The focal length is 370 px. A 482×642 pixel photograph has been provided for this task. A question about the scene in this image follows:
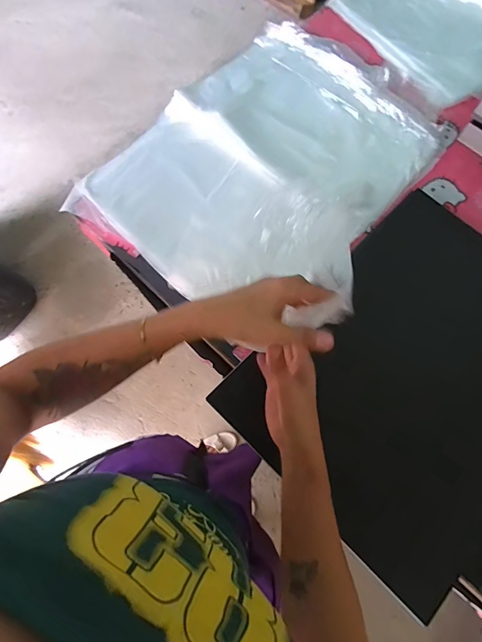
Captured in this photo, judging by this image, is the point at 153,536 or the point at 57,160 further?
the point at 57,160

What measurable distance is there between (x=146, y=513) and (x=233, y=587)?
0.081 meters

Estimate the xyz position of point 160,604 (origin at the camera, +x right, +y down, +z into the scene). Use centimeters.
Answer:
(-4.6, 16.1, 21.1)

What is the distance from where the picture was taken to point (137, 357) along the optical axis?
378 mm

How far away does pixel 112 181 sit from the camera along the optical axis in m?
0.690

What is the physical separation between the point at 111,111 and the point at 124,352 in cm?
226.1

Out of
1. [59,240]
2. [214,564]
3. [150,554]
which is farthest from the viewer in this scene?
[59,240]

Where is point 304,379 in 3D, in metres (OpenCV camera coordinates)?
(0.072, 0.067, 0.425)

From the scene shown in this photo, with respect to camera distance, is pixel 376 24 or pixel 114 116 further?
pixel 114 116

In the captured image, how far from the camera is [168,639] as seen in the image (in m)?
0.202

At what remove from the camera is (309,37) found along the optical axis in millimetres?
799

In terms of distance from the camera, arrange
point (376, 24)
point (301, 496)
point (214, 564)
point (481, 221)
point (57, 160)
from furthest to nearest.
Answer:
point (57, 160)
point (376, 24)
point (481, 221)
point (301, 496)
point (214, 564)

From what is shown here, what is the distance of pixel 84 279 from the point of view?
1.601 m

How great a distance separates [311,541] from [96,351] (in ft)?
0.961

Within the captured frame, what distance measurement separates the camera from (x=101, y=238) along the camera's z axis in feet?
2.184

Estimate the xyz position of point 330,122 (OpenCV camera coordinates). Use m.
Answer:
(0.177, -0.394, 0.740)

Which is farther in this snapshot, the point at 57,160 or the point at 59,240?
the point at 57,160

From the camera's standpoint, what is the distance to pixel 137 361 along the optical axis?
0.384 m

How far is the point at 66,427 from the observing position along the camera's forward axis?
4.760 feet

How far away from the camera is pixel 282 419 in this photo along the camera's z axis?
16.36 inches

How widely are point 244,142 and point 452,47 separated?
54.6 centimetres

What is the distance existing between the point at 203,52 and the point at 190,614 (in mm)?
2694

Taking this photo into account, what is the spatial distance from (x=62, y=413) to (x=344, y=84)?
0.802 meters
